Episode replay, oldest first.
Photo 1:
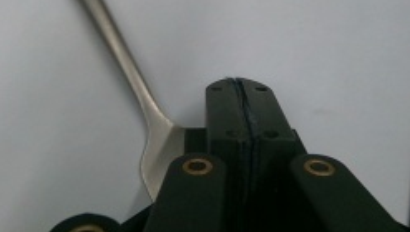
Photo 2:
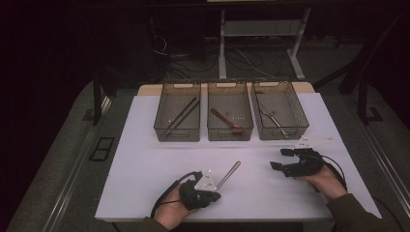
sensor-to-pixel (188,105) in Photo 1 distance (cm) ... 12
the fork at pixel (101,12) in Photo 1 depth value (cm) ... 12
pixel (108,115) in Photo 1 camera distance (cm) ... 12
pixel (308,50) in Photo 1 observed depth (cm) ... 13
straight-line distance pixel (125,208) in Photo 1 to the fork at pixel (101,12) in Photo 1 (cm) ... 7
